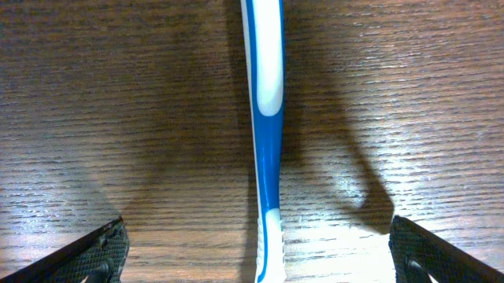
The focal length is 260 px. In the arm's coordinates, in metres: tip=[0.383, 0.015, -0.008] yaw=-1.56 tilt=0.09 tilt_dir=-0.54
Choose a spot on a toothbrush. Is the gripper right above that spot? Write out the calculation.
Toothbrush: pixel (261, 11)
Going straight down, the gripper lands at: (248, 228)
Gap right in the picture ≈ 0.003 m
Gap up in the picture ≈ 0.074 m
Picture right, in the arm's axes = (cos(yaw), sin(yaw)) = (cos(-1.56), sin(-1.56)) = (0.011, -1.000)
Picture up, in the arm's axes = (-sin(yaw), cos(yaw)) = (1.000, 0.011)
Move = gap right × picture right + gap up × picture up = 0.003 × (0.011, -1.000) + 0.074 × (1.000, 0.011) = (0.074, -0.002) m
Target = tip + move = (0.383, 0.015) + (0.074, -0.002) = (0.457, 0.013) m
Length of the move = √(0.074² + (-0.002)²) = 0.074 m
Lined up (within 0.02 m)? 0.074 ≥ 0.02, so no
